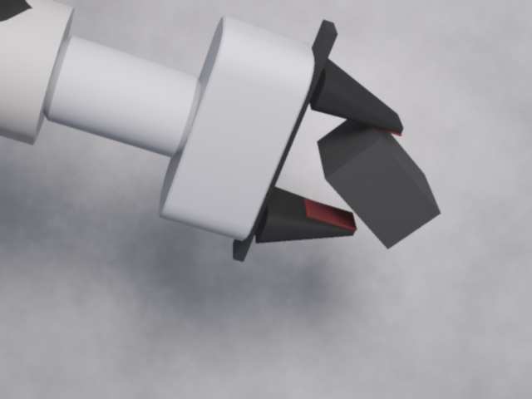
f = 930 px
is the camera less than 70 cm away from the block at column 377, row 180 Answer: yes
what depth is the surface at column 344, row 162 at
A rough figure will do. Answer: It's 44 cm away.
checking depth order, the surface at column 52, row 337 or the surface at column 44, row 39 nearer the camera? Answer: The surface at column 44, row 39 is closer.
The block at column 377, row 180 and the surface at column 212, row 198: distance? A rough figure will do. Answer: Best guess: 8 cm.
